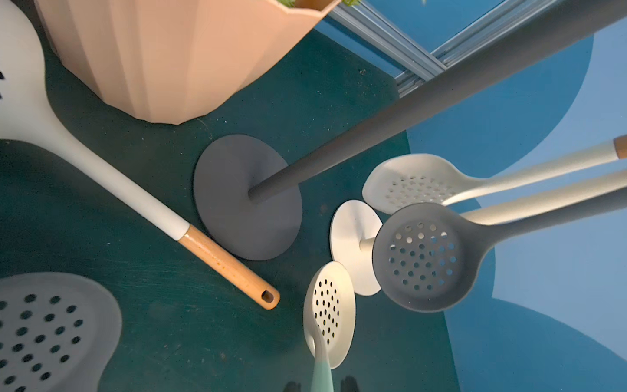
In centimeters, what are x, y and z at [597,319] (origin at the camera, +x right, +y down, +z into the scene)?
(44.6, 18.2, 43.7)

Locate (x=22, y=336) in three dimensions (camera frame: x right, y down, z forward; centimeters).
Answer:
(-18.4, 8.3, 17.9)

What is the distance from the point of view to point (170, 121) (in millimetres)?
277

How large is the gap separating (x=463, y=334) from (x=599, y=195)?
0.464m

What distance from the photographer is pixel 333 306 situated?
1.031ft

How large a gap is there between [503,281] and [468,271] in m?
0.340

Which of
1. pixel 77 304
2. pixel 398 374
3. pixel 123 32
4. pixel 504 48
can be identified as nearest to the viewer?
pixel 504 48

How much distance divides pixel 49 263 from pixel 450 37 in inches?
26.17

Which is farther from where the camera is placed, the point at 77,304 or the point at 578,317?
the point at 578,317

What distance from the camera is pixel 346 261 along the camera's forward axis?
1.308 ft

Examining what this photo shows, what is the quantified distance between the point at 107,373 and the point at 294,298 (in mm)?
182

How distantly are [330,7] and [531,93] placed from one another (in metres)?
0.489

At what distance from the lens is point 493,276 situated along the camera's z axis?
1.790 ft

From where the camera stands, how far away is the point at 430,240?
0.295m

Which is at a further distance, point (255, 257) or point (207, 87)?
point (255, 257)

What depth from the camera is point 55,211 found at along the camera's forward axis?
21.4cm

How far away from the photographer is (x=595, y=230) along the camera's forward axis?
44.5 centimetres

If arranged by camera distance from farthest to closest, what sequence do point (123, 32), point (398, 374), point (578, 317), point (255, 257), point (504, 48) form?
1. point (578, 317)
2. point (398, 374)
3. point (255, 257)
4. point (123, 32)
5. point (504, 48)

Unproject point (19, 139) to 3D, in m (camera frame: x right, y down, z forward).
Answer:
(-0.179, -0.032, 0.183)

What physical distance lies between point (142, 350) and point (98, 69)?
200 millimetres

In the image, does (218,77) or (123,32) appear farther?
(218,77)

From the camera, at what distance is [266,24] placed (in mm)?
171

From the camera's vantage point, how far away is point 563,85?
483mm
